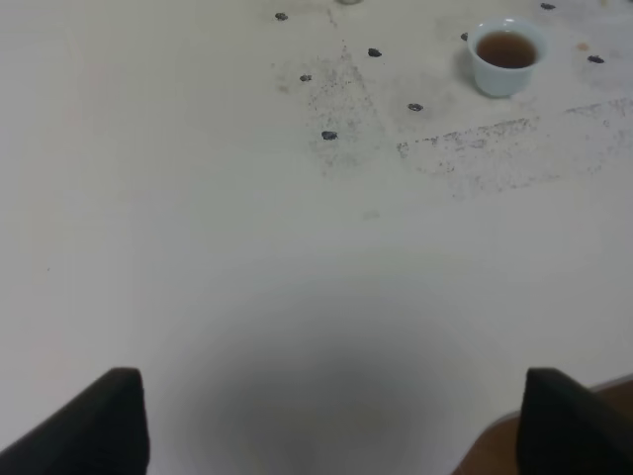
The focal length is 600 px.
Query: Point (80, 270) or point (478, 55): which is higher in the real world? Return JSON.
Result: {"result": "point (478, 55)"}
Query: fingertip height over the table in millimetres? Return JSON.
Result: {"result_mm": 201}
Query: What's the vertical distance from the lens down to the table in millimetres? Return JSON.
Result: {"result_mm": 322}
